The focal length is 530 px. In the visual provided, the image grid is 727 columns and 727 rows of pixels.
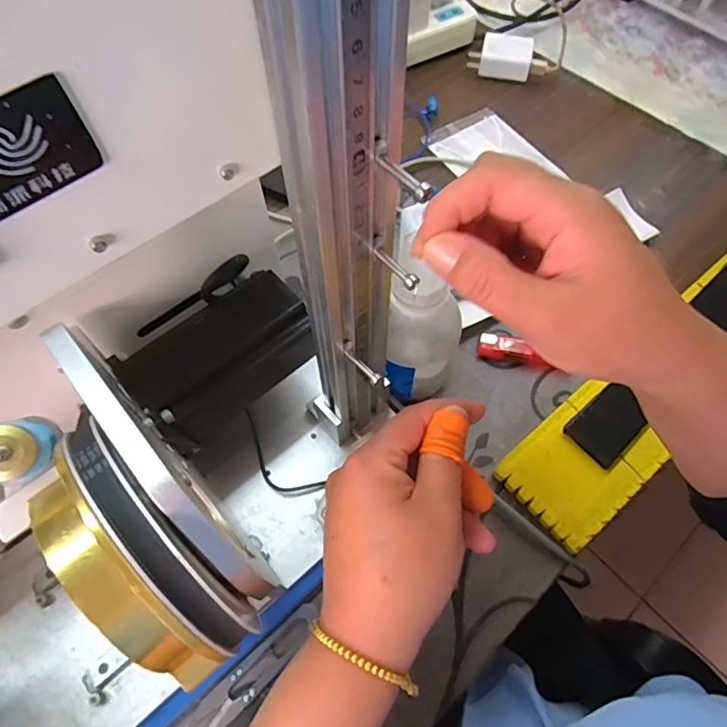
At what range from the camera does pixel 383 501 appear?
9.53 inches

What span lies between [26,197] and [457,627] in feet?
1.15

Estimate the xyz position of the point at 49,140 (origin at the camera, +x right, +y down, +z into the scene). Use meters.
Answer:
(-0.117, -0.083, 0.198)

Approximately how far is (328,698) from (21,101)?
25.5cm

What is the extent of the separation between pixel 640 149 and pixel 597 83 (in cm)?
12.0

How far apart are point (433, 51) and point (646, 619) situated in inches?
39.09

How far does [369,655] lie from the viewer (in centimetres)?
22.2

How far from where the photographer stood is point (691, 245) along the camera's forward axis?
0.50m

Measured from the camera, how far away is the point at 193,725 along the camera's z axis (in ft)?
1.09

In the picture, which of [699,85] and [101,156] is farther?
[699,85]

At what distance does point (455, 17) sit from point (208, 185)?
1.708ft

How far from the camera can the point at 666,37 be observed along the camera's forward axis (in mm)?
667

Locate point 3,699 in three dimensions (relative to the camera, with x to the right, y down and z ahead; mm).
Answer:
(-219, 205, 322)

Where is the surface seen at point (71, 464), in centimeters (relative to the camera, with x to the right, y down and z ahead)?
(-11.1, 3.9, 20.2)

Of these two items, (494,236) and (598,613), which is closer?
(494,236)

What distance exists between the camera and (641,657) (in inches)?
15.99

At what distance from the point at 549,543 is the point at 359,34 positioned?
0.35 meters

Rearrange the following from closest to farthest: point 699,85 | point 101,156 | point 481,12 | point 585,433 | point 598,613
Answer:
point 101,156, point 585,433, point 699,85, point 481,12, point 598,613

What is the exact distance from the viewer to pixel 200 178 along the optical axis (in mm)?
260

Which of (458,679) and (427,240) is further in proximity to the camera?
(458,679)

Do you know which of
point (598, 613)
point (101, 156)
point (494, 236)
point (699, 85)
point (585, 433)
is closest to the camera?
point (101, 156)

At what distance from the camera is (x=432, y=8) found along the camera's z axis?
2.048 ft

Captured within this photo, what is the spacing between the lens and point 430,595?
0.23 m
